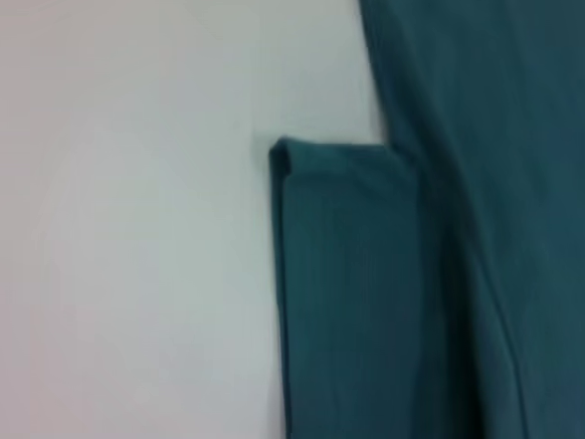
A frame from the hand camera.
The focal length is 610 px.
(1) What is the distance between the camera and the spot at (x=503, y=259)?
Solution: It's about 0.307 metres away.
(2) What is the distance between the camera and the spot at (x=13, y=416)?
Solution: It's about 0.190 metres away.
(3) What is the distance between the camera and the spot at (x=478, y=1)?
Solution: It's about 0.409 metres away.
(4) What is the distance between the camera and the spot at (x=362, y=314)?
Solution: It's about 0.263 metres away.
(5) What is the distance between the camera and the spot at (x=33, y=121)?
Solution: It's about 0.235 metres away.
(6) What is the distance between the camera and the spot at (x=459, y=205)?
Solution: It's about 0.296 metres away.
